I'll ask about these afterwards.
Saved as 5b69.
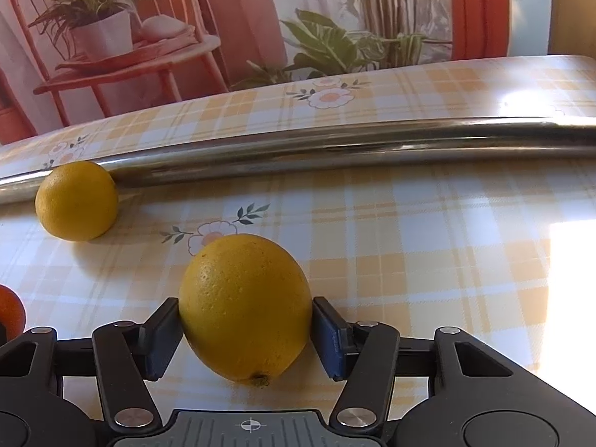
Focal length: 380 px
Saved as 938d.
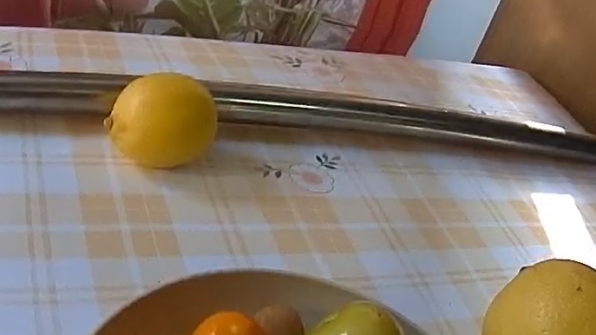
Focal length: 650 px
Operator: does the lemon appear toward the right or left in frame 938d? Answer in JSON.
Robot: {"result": "left"}
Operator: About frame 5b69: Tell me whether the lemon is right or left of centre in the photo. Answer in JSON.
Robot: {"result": "left"}
